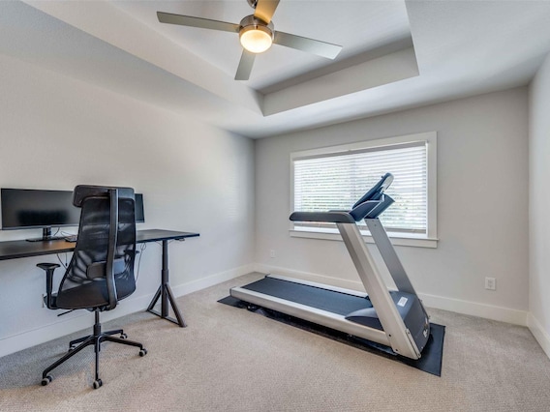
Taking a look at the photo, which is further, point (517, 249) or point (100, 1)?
point (517, 249)

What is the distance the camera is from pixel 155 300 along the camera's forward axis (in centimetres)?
268

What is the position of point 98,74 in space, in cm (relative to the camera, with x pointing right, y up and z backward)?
(-153, 114, -218)

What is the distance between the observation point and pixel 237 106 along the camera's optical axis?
2.91 metres

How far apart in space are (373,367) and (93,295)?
1982 millimetres

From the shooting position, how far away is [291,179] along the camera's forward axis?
13.2 feet

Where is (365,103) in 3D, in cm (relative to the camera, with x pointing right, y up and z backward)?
(99, 113, -291)

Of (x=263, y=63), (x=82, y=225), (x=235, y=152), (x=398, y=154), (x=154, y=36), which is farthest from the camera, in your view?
(x=235, y=152)

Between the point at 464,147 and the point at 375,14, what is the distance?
5.64ft

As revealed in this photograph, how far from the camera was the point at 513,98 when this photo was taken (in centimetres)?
260

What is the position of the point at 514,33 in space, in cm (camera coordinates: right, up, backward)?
(157, 114, -179)

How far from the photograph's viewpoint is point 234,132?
12.9ft

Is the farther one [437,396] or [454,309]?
[454,309]

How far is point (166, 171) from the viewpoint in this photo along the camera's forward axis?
305 centimetres

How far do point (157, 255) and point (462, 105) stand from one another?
12.2ft

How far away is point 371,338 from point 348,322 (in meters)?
0.21

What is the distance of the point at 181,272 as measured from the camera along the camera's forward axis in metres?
3.23

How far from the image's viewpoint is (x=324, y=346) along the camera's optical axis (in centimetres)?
214

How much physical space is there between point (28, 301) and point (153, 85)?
6.96 ft

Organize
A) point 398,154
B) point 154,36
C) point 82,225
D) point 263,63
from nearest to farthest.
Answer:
point 82,225 < point 154,36 < point 263,63 < point 398,154

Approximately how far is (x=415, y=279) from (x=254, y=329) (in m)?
1.95

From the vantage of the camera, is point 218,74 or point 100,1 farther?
point 218,74

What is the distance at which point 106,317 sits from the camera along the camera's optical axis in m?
2.49
